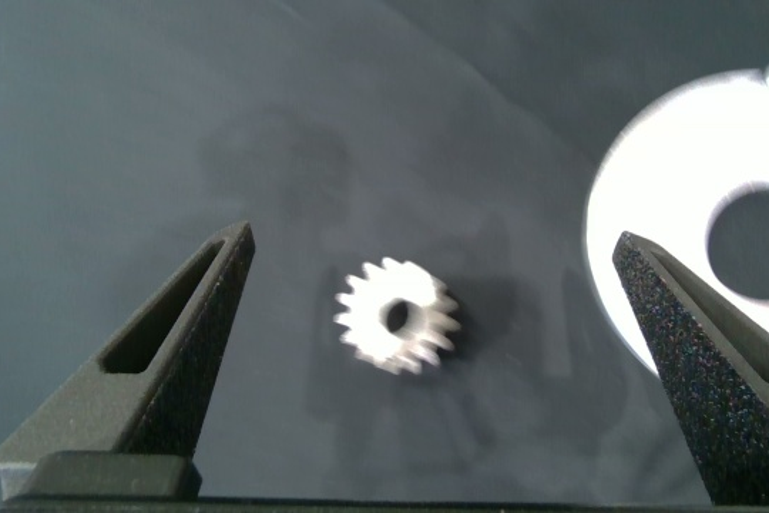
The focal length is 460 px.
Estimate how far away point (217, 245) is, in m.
0.110
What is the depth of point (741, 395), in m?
0.077
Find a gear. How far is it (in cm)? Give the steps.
Location: (398, 292)
Endpoints: (350, 293), (448, 339)
Span in pixels = √((448 − 350)² + (339 − 293)²) = 108 px
True span ≈ 4.2 cm
Depth = focal length × true span ÷ span in pixels = 460 × 4.2 ÷ 108 = 17.9 cm
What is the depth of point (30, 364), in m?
0.212
